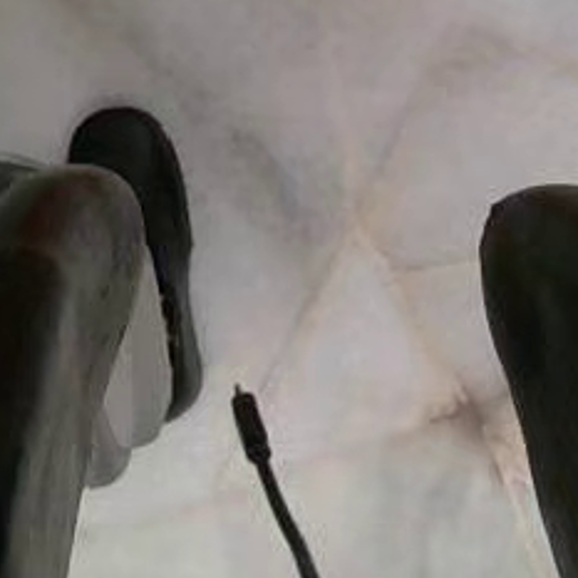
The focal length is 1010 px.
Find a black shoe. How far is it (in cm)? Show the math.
Position in the image: (117, 140)
Opposite edges: (106, 111), (203, 369)
Size in the image = sqrt((203 - 106)^2 + (369 - 111)^2) = 276 px
Real size: about 17.6 cm
Depth = focal length * real size / size in the image = 1010 * 17.6 / 276 = 64.4 cm
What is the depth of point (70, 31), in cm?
62.8
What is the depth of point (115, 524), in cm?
65.3
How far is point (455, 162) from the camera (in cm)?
63.0
